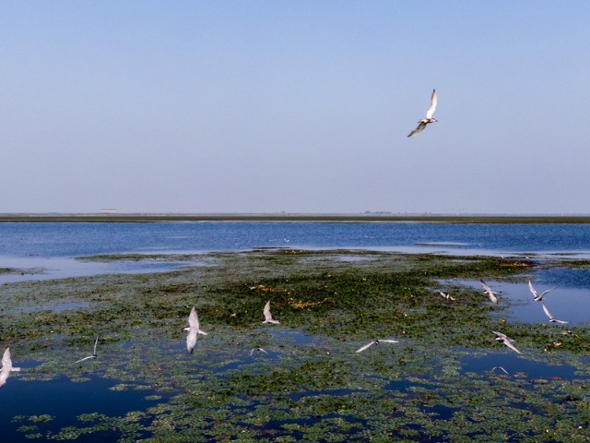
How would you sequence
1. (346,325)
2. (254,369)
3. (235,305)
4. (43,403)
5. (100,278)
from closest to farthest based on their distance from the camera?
(43,403), (254,369), (346,325), (235,305), (100,278)

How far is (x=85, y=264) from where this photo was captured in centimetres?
5463

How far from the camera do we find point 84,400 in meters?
14.8

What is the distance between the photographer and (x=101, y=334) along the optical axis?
22617 millimetres

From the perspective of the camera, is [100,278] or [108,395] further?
[100,278]

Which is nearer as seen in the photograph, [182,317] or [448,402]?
[448,402]

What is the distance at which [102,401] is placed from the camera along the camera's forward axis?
14.7 m

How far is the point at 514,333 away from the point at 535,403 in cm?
901

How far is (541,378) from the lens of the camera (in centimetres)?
1656

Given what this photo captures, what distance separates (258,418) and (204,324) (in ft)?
38.5

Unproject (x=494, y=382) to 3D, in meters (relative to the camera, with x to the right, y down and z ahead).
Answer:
(6.21, 5.01, 16.26)

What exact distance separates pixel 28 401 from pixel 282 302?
17.3 m

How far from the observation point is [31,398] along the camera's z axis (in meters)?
15.0

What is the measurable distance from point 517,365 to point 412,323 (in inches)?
274

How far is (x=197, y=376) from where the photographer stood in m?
16.8

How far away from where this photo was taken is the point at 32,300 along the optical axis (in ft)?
104

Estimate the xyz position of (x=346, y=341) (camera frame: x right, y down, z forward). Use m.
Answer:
(2.10, 4.95, 21.37)

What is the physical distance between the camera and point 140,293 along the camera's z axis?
33.9m

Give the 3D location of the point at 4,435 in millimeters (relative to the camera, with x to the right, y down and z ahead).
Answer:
(-7043, 5171, 12416)

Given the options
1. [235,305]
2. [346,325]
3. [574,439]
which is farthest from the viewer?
[235,305]

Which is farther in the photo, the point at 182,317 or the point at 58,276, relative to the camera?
the point at 58,276

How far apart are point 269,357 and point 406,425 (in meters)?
7.13

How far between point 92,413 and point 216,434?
3.76 metres
